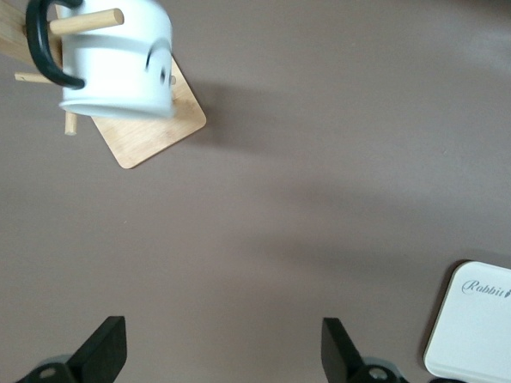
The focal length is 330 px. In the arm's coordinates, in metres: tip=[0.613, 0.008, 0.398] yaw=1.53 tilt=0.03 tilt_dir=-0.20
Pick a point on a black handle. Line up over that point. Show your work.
Black handle: at (40, 38)
Spot straight below the gripper: (240, 217)
Error right in the picture ≈ -0.120 m
Error up in the picture ≈ 0.168 m
Picture right, in the arm's axes = (cos(yaw), sin(yaw)) = (cos(1.53), sin(1.53)) = (0.041, 0.999)
Picture up, in the arm's axes = (-sin(yaw), cos(yaw)) = (-0.999, 0.041)
Move = error right × picture right + error up × picture up = -0.120 × (0.041, 0.999) + 0.168 × (-0.999, 0.041) = (-0.173, -0.113) m
Target = tip + move = (0.613, 0.008) + (-0.173, -0.113) = (0.440, -0.105) m
Length of the move = √((-0.173)² + (-0.113)²) = 0.207 m
Lined up before moving (within 0.02 m)? 0.207 ≥ 0.02, so no
